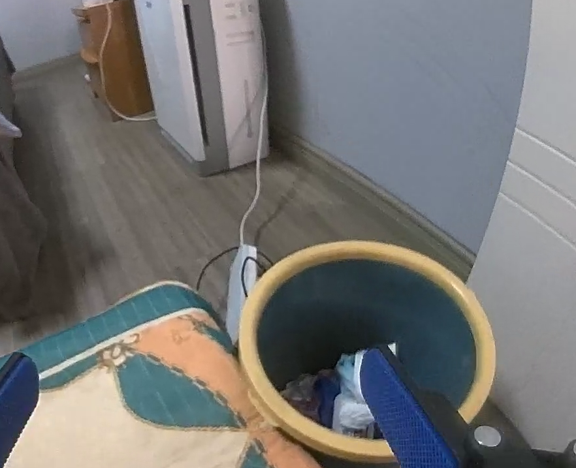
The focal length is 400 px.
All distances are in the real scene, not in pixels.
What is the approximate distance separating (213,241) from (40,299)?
1.334ft

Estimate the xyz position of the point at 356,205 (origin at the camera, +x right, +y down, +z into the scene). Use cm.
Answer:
(17.3, -7.2, 100.5)

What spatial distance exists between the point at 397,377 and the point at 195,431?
10.74 inches

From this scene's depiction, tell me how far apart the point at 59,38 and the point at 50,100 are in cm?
108.9

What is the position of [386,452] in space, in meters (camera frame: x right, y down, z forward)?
(0.084, 0.165, 0.273)

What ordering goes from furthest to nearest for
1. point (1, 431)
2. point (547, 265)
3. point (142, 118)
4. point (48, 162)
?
point (142, 118)
point (48, 162)
point (547, 265)
point (1, 431)

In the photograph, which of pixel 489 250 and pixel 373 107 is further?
pixel 373 107

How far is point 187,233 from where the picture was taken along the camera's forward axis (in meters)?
0.912

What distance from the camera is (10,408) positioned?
7.6cm

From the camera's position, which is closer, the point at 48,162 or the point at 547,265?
the point at 547,265

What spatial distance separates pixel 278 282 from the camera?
1.395 ft

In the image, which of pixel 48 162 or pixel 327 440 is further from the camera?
pixel 48 162

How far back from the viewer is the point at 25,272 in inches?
28.54

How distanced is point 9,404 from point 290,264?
372 mm

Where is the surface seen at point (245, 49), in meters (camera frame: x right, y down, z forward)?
(-0.093, -0.483, 0.973)

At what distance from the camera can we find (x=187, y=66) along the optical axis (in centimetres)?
92.2

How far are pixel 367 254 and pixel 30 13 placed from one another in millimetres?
3111

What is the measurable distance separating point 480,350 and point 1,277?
0.812 meters

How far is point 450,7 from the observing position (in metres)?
0.570

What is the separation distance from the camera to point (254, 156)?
1171 millimetres

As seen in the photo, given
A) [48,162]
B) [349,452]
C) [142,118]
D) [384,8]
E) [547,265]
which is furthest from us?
[142,118]

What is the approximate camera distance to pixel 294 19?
924 millimetres

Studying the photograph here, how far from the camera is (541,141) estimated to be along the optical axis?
0.391 meters
